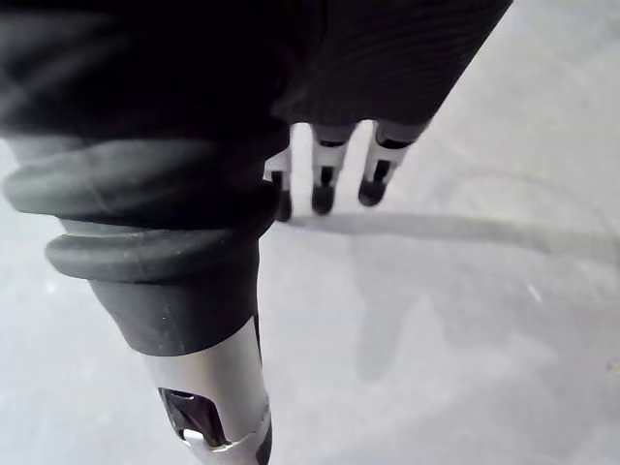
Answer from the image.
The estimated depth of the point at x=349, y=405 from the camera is 0.187 meters.
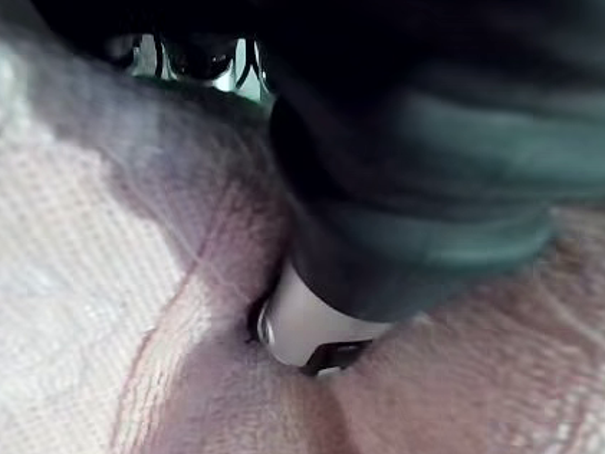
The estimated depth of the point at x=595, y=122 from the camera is 0.064 meters.
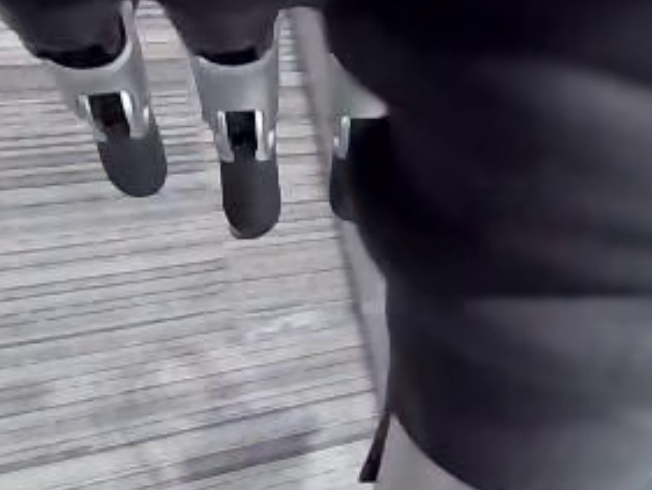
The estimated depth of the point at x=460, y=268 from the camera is 0.068 meters.
